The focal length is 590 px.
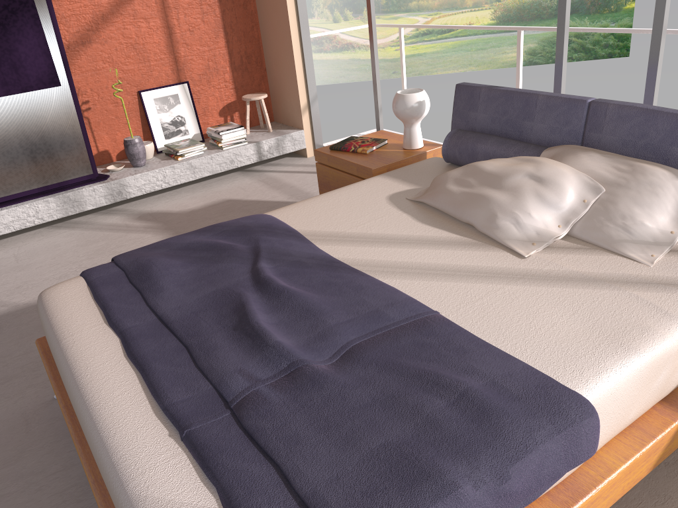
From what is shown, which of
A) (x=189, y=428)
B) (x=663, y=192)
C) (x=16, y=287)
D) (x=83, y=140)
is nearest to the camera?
(x=189, y=428)

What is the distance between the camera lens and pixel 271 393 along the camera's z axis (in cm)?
158

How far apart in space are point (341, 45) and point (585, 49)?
28.2ft

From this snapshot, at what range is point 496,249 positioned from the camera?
2.27 m

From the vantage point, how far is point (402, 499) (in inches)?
48.8

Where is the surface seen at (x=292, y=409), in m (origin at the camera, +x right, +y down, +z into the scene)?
(-0.12, 0.40, 1.52)

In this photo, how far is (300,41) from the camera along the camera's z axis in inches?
204

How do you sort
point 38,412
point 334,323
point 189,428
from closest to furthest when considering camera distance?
point 189,428 < point 334,323 < point 38,412

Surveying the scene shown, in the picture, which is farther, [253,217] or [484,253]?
[253,217]

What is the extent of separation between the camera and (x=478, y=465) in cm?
130

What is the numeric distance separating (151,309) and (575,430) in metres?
1.44

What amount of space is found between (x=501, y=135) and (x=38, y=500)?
262 centimetres

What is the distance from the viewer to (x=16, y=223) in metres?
4.36

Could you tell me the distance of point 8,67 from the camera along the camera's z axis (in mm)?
4157

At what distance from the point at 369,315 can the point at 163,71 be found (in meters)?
4.09

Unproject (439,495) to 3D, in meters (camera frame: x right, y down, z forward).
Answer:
(0.21, 0.51, 1.24)

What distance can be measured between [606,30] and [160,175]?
3.45m

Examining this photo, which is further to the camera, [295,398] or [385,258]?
[385,258]

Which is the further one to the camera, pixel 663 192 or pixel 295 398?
pixel 663 192

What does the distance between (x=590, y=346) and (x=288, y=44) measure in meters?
4.30

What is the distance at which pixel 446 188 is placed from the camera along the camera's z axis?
263 centimetres

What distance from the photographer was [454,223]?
99.6 inches

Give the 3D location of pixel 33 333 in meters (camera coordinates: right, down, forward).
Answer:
(-1.66, 0.43, 3.20)
